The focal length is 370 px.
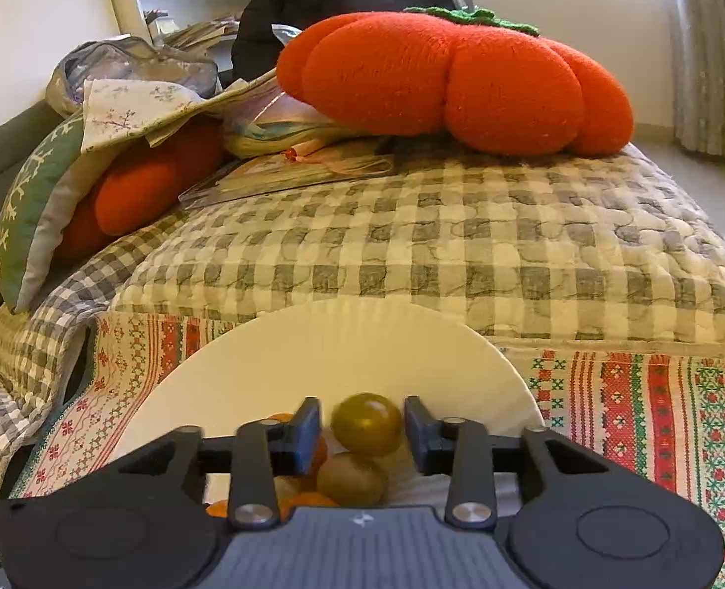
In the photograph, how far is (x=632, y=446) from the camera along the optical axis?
0.132m

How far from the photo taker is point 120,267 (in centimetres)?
36.9

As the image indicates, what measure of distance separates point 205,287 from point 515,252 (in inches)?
8.19

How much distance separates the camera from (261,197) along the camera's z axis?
0.333m

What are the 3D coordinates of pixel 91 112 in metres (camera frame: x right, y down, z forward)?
(-0.351, -0.246, 0.342)

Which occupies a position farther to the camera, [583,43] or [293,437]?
[583,43]

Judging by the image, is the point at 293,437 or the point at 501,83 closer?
the point at 293,437

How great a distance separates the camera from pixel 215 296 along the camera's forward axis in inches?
9.87

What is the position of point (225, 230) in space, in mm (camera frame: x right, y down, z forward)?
(-112, -54, 288)

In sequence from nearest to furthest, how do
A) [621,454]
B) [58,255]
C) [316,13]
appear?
[621,454] < [58,255] < [316,13]

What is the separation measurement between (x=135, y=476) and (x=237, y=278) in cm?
19.9

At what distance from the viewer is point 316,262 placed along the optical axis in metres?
0.230

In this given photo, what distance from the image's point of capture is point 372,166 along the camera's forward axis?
1.034 ft

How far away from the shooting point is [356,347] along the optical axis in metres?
0.195

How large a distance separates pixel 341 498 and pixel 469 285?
0.409 feet

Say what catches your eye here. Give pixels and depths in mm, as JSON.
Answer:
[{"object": "greenish-yellow fruit", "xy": [368, 425], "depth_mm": 148}, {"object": "checked quilt", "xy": [439, 240], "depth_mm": 210}, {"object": "big orange pumpkin-shaped cushion", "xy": [454, 75], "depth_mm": 227}, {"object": "plate", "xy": [315, 348], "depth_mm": 203}]

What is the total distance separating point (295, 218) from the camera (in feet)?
0.889

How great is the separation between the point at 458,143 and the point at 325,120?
0.167 metres
